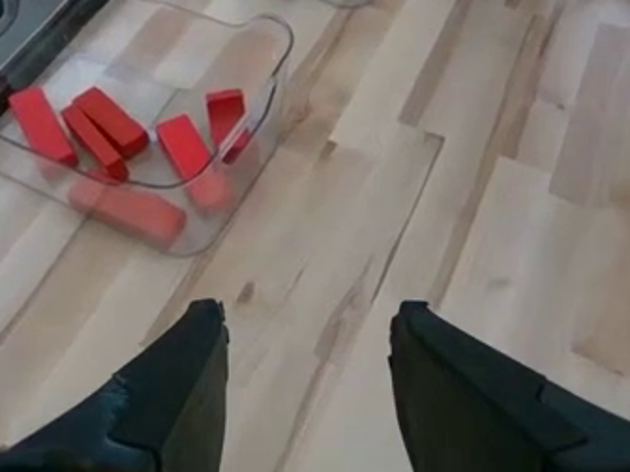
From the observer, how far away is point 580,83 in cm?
55.3

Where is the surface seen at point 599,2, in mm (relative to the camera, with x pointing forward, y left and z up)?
(610, -274, 227)

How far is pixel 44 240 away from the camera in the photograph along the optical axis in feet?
1.47

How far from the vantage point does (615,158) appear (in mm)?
512

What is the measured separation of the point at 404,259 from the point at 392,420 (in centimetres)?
11.8

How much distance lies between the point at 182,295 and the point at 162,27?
28.9cm

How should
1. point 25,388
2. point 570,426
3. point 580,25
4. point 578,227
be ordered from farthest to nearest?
point 580,25 → point 578,227 → point 25,388 → point 570,426

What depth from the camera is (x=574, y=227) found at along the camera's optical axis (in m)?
0.48

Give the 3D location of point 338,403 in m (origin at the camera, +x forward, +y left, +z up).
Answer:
(0.399, -0.014, -0.108)

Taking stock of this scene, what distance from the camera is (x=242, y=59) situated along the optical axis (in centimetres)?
55.4

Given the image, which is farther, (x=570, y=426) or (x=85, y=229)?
(x=85, y=229)

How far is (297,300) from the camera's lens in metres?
0.43

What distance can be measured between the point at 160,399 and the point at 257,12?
57.4cm

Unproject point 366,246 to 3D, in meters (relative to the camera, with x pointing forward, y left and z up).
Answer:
(0.459, -0.037, -0.007)

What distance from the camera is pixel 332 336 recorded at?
422 millimetres

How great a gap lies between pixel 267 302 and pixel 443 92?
0.825 ft

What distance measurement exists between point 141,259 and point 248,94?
0.598 ft

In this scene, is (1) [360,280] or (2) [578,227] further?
(2) [578,227]

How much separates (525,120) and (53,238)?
0.40 m

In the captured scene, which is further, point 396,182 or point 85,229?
point 396,182

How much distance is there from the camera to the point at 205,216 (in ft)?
1.52

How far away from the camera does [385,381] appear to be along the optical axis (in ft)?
1.34

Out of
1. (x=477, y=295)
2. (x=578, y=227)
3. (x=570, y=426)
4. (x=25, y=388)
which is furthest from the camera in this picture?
(x=578, y=227)
